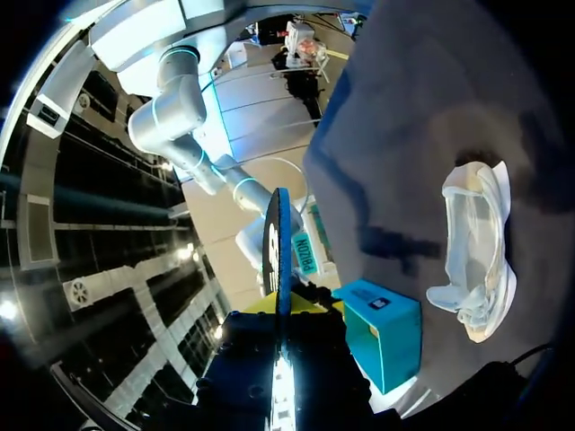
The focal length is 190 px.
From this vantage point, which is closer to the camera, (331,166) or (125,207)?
(331,166)

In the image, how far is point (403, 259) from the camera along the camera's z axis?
0.417 metres

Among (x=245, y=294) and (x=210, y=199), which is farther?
(x=245, y=294)

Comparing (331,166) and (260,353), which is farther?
(331,166)

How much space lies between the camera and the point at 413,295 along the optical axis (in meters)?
0.389

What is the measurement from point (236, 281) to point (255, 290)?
279 mm

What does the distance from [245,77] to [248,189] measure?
99.27 inches

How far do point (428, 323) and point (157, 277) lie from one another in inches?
258.91

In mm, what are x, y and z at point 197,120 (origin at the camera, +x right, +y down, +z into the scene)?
(-187, -210, 331)

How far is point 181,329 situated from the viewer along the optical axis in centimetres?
502.6

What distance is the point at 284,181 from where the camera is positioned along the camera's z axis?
2.228 meters

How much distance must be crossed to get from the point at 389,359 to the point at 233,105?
2785 mm

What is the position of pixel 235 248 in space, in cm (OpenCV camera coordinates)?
(-61.1, 34.3, 224.6)

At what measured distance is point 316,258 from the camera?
70.14 inches

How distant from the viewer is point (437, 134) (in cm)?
21.9

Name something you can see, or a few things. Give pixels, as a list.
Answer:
- insole [280,252]

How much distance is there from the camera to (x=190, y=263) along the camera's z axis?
6.856 m

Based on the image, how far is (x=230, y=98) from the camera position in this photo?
211.6 centimetres
